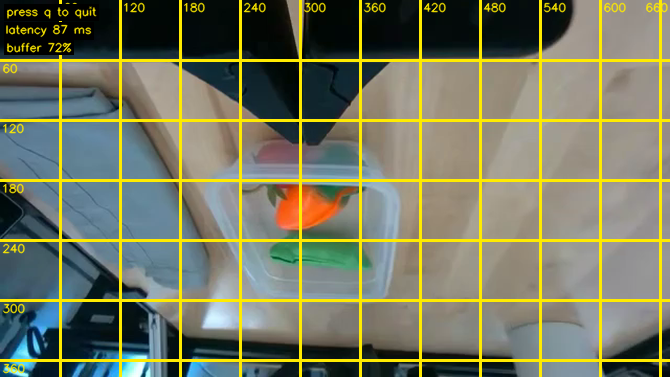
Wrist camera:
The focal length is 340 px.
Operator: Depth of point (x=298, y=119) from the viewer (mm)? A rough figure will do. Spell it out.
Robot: Eighty-eight millimetres.
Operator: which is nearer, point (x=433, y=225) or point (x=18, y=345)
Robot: Point (x=433, y=225).
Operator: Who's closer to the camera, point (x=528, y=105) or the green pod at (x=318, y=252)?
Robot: Point (x=528, y=105).
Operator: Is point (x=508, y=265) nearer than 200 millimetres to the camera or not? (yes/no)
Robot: No.
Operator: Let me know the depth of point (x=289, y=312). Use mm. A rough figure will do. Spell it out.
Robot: Four hundred eighty-four millimetres.
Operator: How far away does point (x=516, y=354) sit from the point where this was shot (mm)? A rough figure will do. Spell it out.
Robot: Four hundred sixty millimetres.
